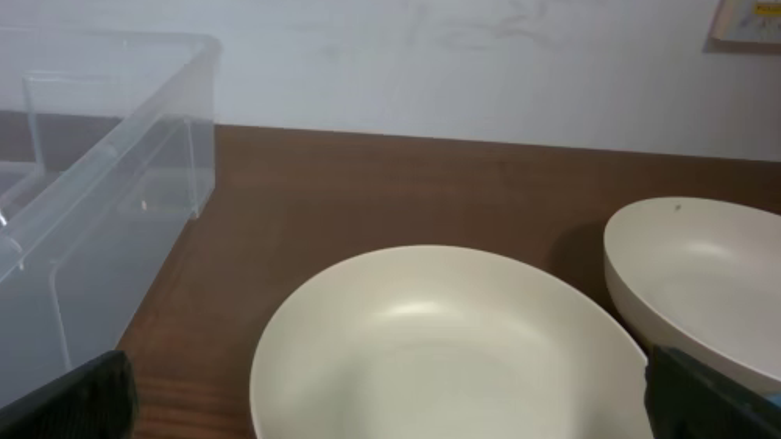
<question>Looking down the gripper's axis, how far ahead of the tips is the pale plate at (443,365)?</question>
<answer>Looks like 16.9 cm.</answer>
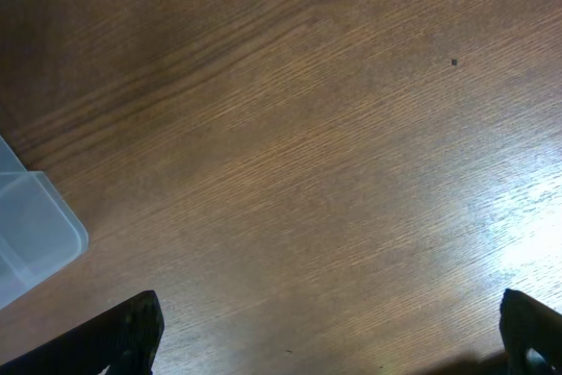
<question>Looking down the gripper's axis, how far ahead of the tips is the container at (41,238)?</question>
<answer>Looks like 16.3 cm.</answer>
